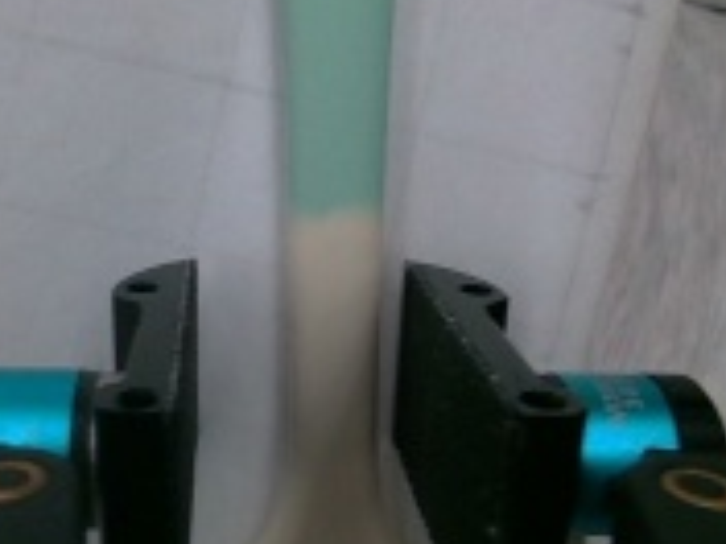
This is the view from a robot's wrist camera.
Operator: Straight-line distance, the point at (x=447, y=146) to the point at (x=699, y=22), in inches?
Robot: approx. 4.6 in
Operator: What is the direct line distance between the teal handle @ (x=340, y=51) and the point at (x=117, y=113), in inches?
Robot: approx. 1.1 in
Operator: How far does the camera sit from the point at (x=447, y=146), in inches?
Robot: approx. 4.4 in
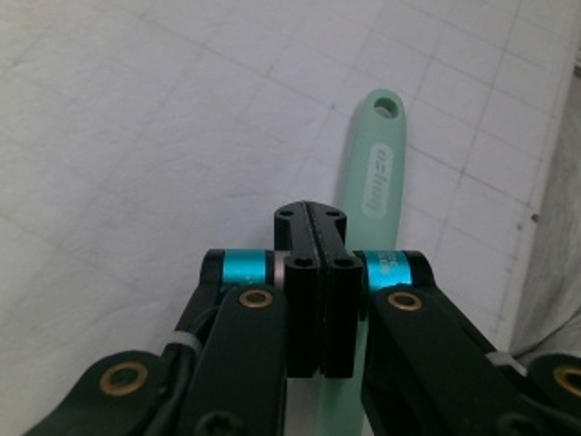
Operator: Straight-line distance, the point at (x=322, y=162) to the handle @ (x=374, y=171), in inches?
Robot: approx. 0.6 in
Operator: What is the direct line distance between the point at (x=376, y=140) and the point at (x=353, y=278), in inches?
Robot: approx. 2.5 in
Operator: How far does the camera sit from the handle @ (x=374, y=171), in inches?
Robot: approx. 4.8 in
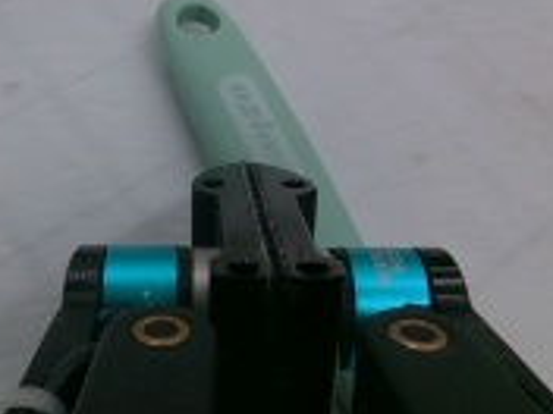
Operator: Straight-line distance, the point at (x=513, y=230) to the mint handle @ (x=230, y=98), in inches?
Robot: approx. 2.2 in
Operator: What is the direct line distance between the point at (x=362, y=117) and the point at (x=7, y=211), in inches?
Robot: approx. 2.7 in
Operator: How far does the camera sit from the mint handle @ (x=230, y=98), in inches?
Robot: approx. 4.6 in
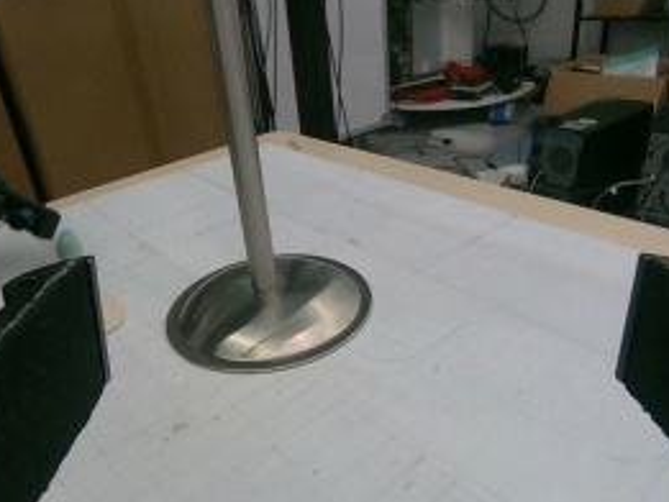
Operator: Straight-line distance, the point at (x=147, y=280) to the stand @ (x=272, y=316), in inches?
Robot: approx. 5.4 in
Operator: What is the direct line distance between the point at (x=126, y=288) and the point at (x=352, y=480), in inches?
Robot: approx. 10.6 in
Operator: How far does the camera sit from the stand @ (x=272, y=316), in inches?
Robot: approx. 14.9 in
